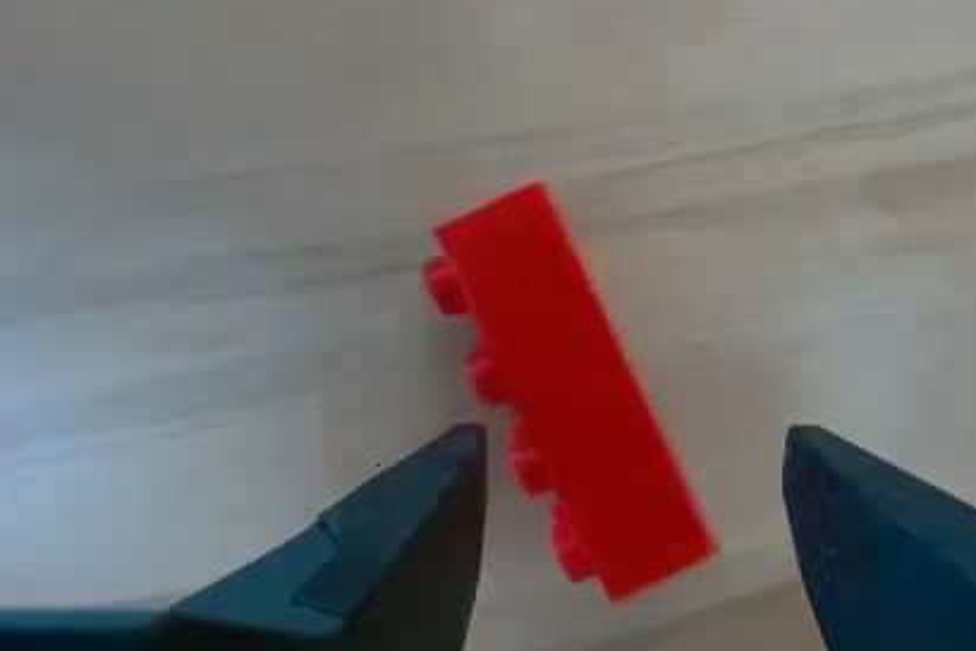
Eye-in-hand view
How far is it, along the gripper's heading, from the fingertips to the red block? 1.8cm
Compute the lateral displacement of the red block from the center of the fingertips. 1.1cm to the left
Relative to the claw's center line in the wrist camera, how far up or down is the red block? 0.3cm up
